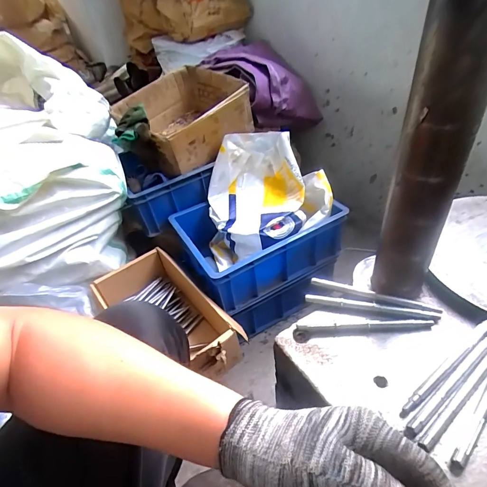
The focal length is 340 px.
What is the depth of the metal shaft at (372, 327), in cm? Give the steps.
Edges: (295, 328), (434, 324)
Real span ≈ 17.2 cm
Span in the image = √((434 - 295)² + (328 - 324)²) = 139 px
Depth = focal length × real span / span in the image = 340 × 17.2 / 139 = 42.1 cm
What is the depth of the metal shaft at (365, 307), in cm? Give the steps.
Edges: (305, 297), (440, 319)
Real span ≈ 17.6 cm
Span in the image = √((440 - 305)² + (319 - 297)²) = 137 px
Depth = focal length × real span / span in the image = 340 × 17.6 / 137 = 43.7 cm
